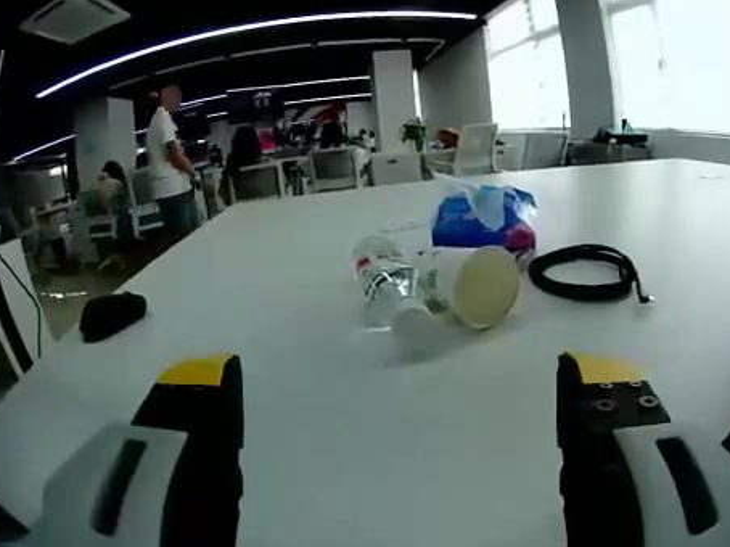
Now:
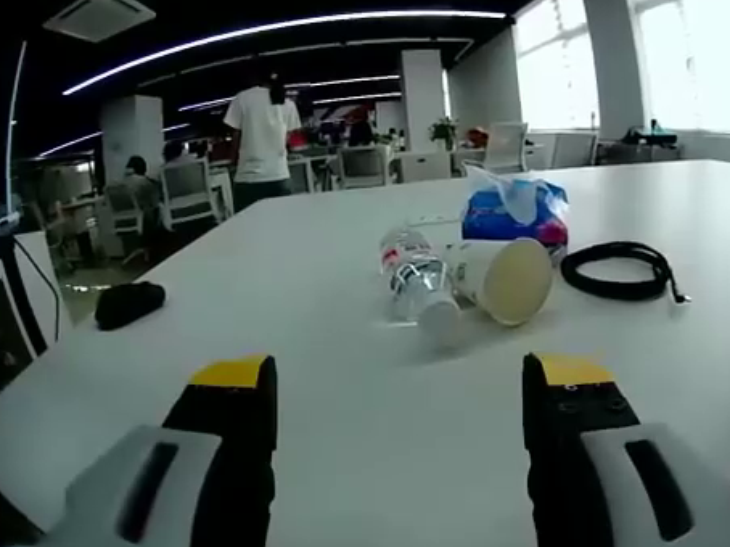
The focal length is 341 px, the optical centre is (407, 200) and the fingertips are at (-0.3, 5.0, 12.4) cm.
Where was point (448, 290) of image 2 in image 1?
[420, 296]
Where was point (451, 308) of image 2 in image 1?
[422, 314]
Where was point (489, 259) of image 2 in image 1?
[458, 266]
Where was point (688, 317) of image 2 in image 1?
[653, 318]
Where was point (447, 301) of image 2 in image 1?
[419, 308]
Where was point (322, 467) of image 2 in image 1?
[300, 471]
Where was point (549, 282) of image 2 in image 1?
[516, 286]
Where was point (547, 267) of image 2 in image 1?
[514, 273]
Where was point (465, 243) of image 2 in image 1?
[435, 250]
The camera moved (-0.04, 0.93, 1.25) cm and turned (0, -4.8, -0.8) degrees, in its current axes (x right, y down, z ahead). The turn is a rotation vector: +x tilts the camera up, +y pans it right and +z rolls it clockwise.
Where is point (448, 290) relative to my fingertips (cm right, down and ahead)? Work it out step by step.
Match in image 1: (420, 296)
Lens distortion: small
Corrected for the turn = (420, 296) rotated by (0, 4.8, 0.8) degrees = (447, 297)
Parallax in y = 297 - 290 = 7 px, too small to triangulate
Depth ≈ 25.6 cm
Right of the camera ≈ 3.2 cm
Down from the camera ≈ 6.9 cm
From the fingertips = (right, down, depth) - fingertips = (3.2, 6.9, 25.6) - (-0.3, 5.0, 12.4) = (3.5, 1.9, 13.2) cm
Is that point where the fingertips would close? no
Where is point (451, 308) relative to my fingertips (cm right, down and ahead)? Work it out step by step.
Match in image 1: (422, 314)
Lens distortion: small
Corrected for the turn = (422, 314) rotated by (0, 4.8, 0.8) degrees = (449, 315)
Parallax in y = 315 - 308 = 7 px, too small to triangulate
Depth ≈ 23.8 cm
Right of the camera ≈ 3.2 cm
Down from the camera ≈ 7.8 cm
From the fingertips = (right, down, depth) - fingertips = (3.2, 7.8, 23.8) - (-0.3, 5.0, 12.4) = (3.5, 2.8, 11.4) cm
Is that point where the fingertips would close? no
